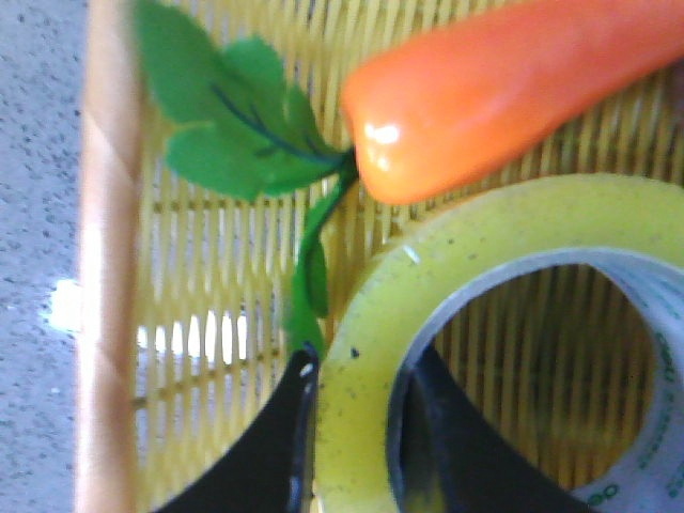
Question: Of the two, point (139, 82) and point (366, 369), which one is farther back? Return JSON.
Answer: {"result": "point (139, 82)"}

Question: From the camera's point of view, is point (618, 262) or point (198, 212) farther away? Return JSON.
Answer: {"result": "point (198, 212)"}

Question: In this picture, how far from the camera is point (144, 330) in centimetres? Return JSON.
Answer: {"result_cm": 13.1}

Question: Checking: how far is point (24, 247) from my camera right now in centimetres? Return JSON.
Answer: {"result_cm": 19.6}

Question: Give the depth of point (359, 308) relative to the camera. I need it in centimetres. Return JSON.
Answer: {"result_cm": 9.7}

